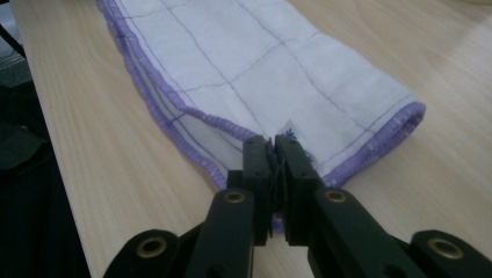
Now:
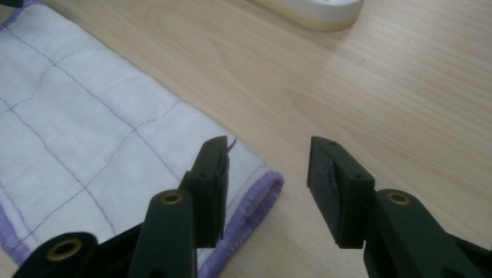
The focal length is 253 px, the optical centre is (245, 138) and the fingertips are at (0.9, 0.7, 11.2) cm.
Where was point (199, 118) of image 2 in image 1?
[341, 47]
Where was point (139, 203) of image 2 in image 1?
[281, 102]
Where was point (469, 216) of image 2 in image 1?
out of view
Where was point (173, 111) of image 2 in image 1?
[316, 37]
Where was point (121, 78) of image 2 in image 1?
[269, 0]
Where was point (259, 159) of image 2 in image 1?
[406, 88]
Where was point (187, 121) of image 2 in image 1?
[330, 47]
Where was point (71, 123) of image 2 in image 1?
[221, 28]
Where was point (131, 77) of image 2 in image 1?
[278, 1]
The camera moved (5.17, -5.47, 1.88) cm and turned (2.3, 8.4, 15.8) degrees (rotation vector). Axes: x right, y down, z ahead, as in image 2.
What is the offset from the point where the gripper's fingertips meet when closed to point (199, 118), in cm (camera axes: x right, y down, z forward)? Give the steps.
Match in image 1: (341, 47)
Lens distortion: small
Without the rotation = (341, 47) rotated by (-2.3, -8.4, -15.8) degrees = (275, 45)
Shift in x = 275 - 199 = 76 px
Pixels from centre = 275 - 245 = 30 px
Depth = (focal length × move right - pixels from centre × move ahead) / shift = (253 × 5.17 - 30 × 1.88) / 76 = (1308.01 - 56.4) / 76 = 1251.61 / 76 = 16.5 cm
Right of the camera = (x - centre x) × depth / focal length = (199 - 245) × 16.5 / 253 = -3.0 cm
Down from the camera = (y - centre y) × depth / focal length = (118 - 138) × 16.5 / 253 = -1.3 cm
Offset = (right, down, depth) - fingertips = (-3.0, -1.3, 16.5) - (0.9, 0.7, 11.2) = (-3.9, -2.0, 5.3) cm
Between the fingers? no
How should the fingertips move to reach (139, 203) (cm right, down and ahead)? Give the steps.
Match in image 1: (281, 102)
Lens distortion: small
Without the rotation = (281, 102) rotated by (-2.3, -8.4, -15.8) degrees = (234, 109)
Shift in x = 234 - 139 = 95 px
Pixels from centre = 234 - 245 = -11 px
Depth = (focal length × move right - pixels from centre × move ahead) / shift = (253 × 5.17 - (-11) × 1.88) / 95 = (1308.01 - (-20.68)) / 95 = 1328.69 / 95 = 14.0 cm
Right of the camera = (x - centre x) × depth / focal length = (139 - 245) × 14.0 / 253 = -5.9 cm
Down from the camera = (y - centre y) × depth / focal length = (203 - 138) × 14.0 / 253 = 3.6 cm
Offset = (right, down, depth) - fingertips = (-5.9, 3.6, 14.0) - (0.9, 0.7, 11.2) = (-6.8, 2.9, 2.8) cm
Between the fingers? no
